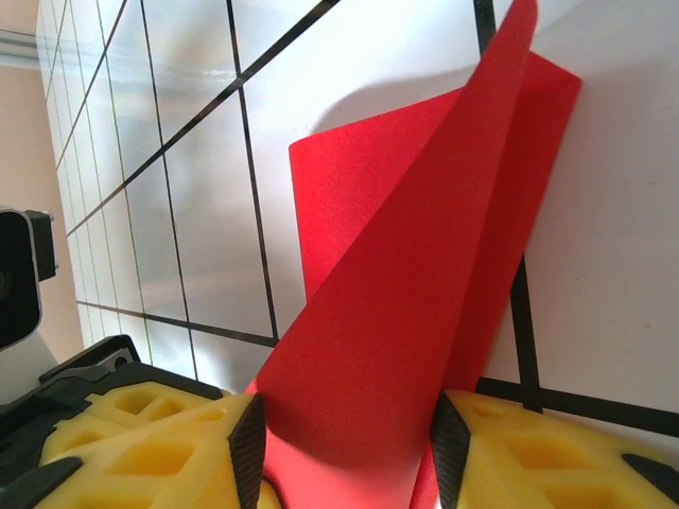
distance, fingertips to the red paper sheet at (416,200) - 0.050 m
